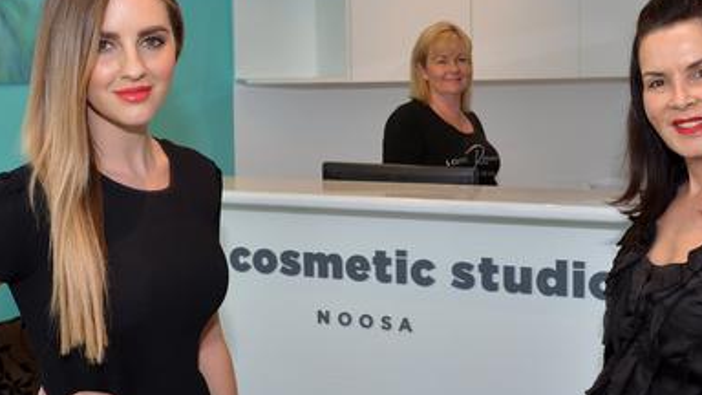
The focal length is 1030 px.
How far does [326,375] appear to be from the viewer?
244cm

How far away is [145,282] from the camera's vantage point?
1326mm

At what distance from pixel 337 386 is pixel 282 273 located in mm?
295

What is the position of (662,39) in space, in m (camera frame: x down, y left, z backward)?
(-0.22, -0.43, -1.41)

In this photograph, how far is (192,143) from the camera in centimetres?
409

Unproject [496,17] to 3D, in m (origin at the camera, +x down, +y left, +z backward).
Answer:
(-0.76, -0.62, -4.35)

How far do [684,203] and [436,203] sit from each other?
28.6 inches

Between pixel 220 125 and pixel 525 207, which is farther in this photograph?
pixel 220 125

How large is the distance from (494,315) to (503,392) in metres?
0.17

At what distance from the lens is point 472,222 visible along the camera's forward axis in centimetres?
220

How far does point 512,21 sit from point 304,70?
914 millimetres

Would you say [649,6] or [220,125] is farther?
[220,125]

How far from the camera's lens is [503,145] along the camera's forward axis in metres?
4.77

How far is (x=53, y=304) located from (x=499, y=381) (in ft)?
4.00

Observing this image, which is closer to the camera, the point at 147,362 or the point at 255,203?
the point at 147,362

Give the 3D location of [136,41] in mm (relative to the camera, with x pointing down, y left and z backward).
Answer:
(-202, 277, -1326)

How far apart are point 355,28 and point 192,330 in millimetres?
2825

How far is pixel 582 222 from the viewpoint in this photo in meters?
2.07

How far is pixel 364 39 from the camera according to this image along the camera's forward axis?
4116 millimetres

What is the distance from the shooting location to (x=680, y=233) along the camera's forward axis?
148 cm

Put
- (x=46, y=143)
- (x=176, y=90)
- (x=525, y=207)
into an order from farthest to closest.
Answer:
(x=176, y=90) > (x=525, y=207) > (x=46, y=143)

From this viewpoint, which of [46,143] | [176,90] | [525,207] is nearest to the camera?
[46,143]

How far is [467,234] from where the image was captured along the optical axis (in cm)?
222
